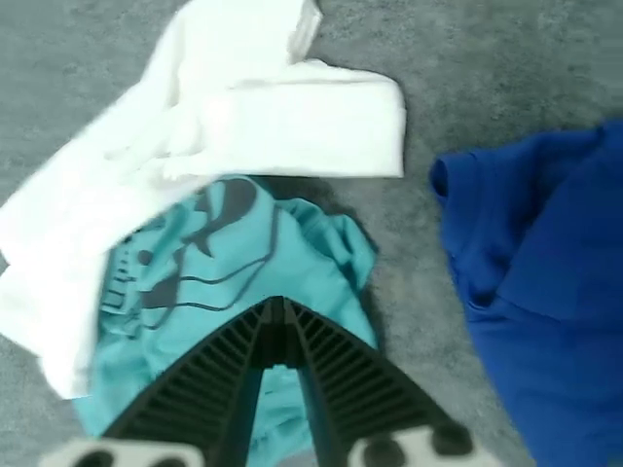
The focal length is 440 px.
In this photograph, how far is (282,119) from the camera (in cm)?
26.8

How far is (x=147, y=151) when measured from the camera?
0.914 feet

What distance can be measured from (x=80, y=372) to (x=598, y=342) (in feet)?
0.97

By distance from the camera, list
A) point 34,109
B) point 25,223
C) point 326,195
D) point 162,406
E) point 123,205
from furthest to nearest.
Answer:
point 34,109
point 25,223
point 326,195
point 123,205
point 162,406

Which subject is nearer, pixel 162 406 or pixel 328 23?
pixel 162 406

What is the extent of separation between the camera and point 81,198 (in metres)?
0.28

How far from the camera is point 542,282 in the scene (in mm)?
223

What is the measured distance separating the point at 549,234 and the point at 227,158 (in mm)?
184

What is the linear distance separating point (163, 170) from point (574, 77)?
0.25 metres

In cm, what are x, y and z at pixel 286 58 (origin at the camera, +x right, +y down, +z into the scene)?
(-1.5, -11.3, 28.4)

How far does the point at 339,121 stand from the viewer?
26.6cm

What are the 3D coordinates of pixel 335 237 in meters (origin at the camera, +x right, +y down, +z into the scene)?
(0.015, 0.002, 0.261)

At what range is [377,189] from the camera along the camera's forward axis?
0.28 metres

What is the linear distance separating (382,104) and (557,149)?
0.10m

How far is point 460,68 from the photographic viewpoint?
0.27m

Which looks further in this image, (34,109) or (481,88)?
(34,109)

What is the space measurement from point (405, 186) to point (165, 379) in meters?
0.21

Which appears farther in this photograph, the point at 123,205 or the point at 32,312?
the point at 32,312

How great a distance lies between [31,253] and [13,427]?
0.475 feet

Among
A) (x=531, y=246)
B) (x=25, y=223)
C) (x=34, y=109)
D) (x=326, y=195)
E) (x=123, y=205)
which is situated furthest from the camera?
(x=34, y=109)

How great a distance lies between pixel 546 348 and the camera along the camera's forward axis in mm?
233

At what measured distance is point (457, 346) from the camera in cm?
26.2

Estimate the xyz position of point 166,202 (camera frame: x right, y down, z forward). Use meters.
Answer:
(-0.084, -0.019, 0.260)
